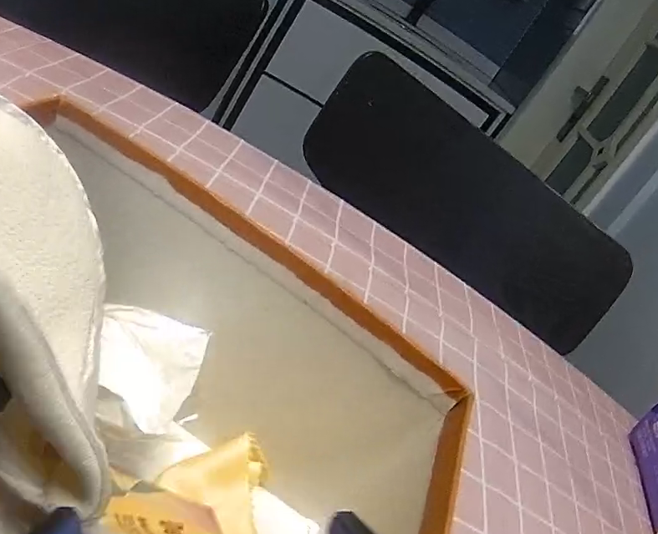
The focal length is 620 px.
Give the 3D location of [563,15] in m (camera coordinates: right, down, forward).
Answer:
(0.854, -0.906, 1.992)

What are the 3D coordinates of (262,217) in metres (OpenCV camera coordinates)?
(-0.054, -0.041, 0.510)

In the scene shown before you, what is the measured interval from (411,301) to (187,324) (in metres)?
0.32

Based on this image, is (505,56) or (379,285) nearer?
(379,285)

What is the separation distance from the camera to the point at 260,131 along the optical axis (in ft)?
6.70

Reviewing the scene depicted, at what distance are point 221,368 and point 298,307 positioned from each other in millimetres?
49

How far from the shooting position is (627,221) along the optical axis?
108.9cm

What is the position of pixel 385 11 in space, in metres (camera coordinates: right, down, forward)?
(0.236, -0.935, 2.153)

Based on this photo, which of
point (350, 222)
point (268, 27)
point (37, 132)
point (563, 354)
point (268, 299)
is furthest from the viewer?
point (268, 27)

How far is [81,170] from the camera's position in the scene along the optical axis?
24.8cm

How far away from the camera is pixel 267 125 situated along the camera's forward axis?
2.04m

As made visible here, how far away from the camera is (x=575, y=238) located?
2.343ft

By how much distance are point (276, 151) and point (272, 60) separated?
309 mm

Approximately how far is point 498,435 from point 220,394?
0.28 metres

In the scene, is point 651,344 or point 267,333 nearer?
point 267,333

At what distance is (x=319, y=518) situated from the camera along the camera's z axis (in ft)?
0.94

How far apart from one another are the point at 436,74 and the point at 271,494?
1.84 meters

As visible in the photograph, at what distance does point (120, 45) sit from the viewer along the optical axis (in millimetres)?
630

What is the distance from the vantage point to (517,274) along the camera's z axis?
0.72 m

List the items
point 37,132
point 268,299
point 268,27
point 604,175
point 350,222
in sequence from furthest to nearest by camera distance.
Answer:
point 268,27 → point 604,175 → point 350,222 → point 268,299 → point 37,132

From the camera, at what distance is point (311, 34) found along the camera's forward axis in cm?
189.0

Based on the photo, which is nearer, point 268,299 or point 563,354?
point 268,299

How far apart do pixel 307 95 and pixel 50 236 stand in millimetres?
1879
